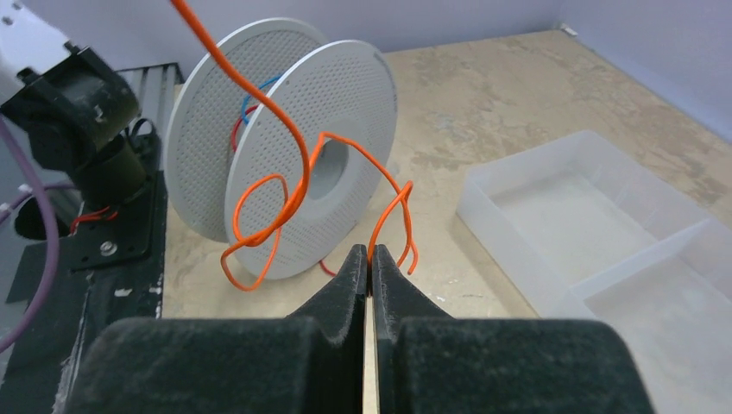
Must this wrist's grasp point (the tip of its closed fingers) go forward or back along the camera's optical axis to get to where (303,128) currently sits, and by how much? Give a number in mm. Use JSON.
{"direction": "forward", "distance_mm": 100}

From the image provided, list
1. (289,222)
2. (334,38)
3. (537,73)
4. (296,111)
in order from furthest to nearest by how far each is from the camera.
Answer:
(334,38) > (537,73) > (289,222) > (296,111)

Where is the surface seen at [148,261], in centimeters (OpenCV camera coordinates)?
(-21.8, 4.7, 36.0)

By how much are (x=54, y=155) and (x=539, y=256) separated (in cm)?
41.9

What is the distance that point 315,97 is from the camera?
0.806 feet

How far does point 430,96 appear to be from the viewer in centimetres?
56.0

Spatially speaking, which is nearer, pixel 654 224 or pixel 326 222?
pixel 326 222

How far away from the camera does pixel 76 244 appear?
14.30 inches

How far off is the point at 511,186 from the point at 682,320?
197 millimetres

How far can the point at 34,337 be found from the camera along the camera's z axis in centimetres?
30.6

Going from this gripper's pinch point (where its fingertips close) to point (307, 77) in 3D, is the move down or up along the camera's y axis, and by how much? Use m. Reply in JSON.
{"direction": "up", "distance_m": 0.099}

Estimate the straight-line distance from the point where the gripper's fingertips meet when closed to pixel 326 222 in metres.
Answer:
0.19

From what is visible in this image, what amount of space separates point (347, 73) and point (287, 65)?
0.06 m

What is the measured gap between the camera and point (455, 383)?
0.100ft

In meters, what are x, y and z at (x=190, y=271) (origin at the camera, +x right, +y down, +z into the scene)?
(-0.175, 0.056, 0.358)

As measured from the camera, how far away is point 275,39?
0.904ft

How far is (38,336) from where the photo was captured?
0.31 m

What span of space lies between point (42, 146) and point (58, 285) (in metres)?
0.13

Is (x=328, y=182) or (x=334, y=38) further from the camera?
(x=334, y=38)

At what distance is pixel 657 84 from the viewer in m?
0.60

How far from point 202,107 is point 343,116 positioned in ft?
0.32

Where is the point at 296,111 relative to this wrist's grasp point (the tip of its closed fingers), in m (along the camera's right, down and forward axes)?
(-0.047, -0.079, 0.087)

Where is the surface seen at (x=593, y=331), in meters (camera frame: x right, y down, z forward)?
(0.020, 0.011, 0.033)

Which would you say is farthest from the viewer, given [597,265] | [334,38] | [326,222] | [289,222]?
[334,38]

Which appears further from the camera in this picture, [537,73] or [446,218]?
[537,73]

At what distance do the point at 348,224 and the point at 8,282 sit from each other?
0.32 m

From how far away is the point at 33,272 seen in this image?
34.6 centimetres
